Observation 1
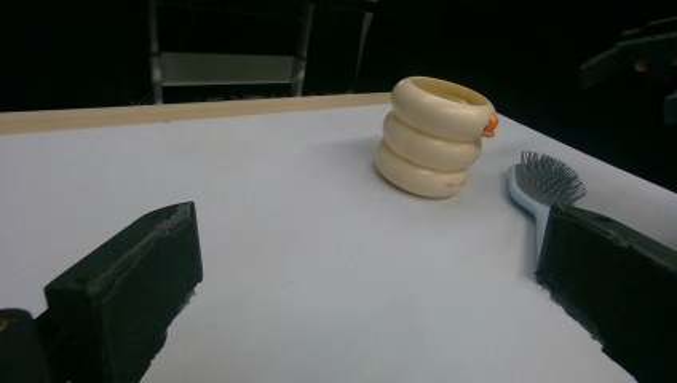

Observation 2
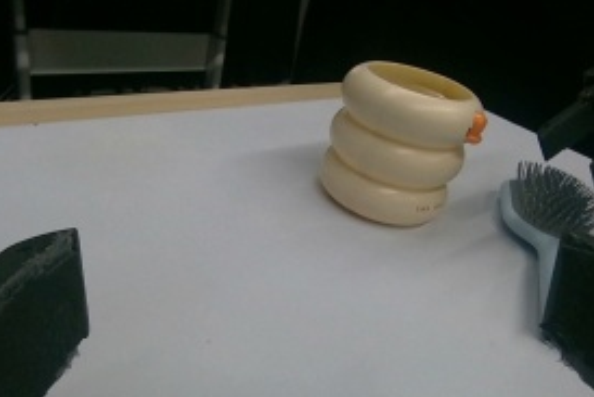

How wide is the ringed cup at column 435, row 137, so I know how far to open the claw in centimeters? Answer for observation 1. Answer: Something like 9.5cm.
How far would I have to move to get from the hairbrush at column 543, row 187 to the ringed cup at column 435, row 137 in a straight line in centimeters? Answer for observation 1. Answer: Around 15.6cm.
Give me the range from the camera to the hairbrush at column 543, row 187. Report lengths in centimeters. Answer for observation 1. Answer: 37.8cm from the camera.
